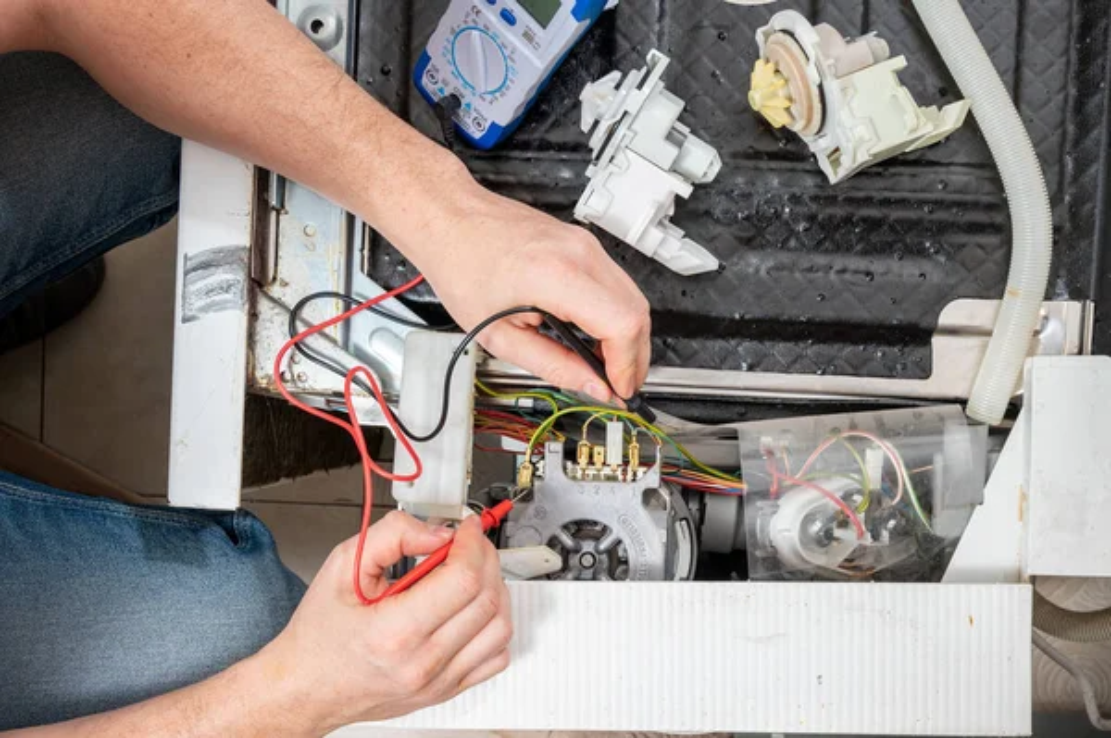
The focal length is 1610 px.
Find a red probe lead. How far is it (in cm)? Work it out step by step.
Location: (443, 553)
Endpoints: (371, 603), (511, 502)
Apparent span = √((511 − 371)² + (603 − 502)²) = 173 px
Real span ≈ 12.0 cm
Distance from the camera = focal length × real span / apparent span = 1610 × 12.0 / 173 = 111.7 cm
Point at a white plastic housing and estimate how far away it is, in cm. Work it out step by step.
Location: (643, 165)
Endpoints: (619, 73), (673, 270)
Apparent span = √((673 − 619)² + (270 − 73)²) = 204 px
Real span ≈ 15.1 cm
Distance from the camera = focal length × real span / apparent span = 1610 × 15.1 / 204 = 119.2 cm
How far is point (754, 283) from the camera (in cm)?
121.4
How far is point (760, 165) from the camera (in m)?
1.22
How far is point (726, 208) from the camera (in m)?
1.22
